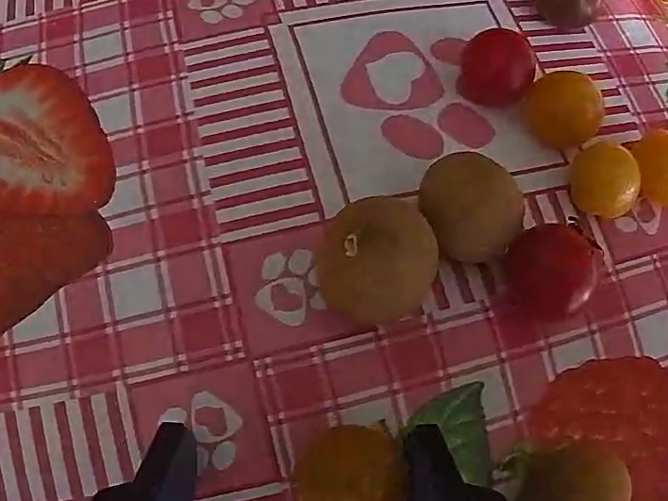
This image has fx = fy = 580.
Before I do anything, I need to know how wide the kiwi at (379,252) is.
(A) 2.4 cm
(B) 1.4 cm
(A) 2.4 cm
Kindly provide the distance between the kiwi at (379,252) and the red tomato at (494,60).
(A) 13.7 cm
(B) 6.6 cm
(B) 6.6 cm
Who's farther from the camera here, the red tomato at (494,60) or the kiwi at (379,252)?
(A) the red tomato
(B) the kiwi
(A) the red tomato
